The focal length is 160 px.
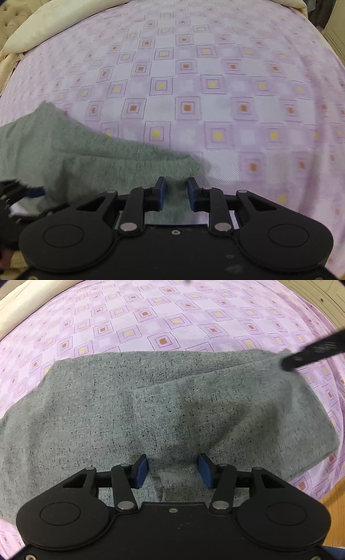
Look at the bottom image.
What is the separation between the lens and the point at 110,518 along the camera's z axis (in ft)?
0.164

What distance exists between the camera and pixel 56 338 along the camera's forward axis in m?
0.234

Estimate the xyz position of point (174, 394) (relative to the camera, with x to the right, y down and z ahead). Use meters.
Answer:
(0.000, -0.026, 0.151)

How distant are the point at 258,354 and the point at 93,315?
0.322 meters

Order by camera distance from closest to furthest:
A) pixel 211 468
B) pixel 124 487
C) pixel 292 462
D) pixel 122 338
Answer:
pixel 124 487 < pixel 211 468 < pixel 292 462 < pixel 122 338

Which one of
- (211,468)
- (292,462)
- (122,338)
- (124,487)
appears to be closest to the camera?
(124,487)

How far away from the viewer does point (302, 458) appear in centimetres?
13.5

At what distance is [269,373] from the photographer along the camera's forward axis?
0.167 metres

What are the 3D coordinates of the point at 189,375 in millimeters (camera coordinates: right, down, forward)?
(15, -47, 161)

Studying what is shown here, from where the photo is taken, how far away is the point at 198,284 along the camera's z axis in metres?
0.296

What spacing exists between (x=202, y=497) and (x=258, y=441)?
0.248ft

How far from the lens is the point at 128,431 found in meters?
0.142

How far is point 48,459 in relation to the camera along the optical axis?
133 millimetres

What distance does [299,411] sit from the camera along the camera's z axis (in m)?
0.153

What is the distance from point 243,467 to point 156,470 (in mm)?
80

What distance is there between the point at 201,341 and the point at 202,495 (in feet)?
0.643

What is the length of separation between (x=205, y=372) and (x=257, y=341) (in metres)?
0.138

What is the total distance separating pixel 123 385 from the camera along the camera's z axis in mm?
160

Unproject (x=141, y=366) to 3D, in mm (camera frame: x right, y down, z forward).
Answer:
(-36, -59, 167)

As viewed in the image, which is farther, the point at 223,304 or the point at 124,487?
the point at 223,304

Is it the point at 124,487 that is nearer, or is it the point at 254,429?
the point at 124,487

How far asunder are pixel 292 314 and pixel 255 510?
48.6cm

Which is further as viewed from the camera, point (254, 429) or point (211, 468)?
point (254, 429)
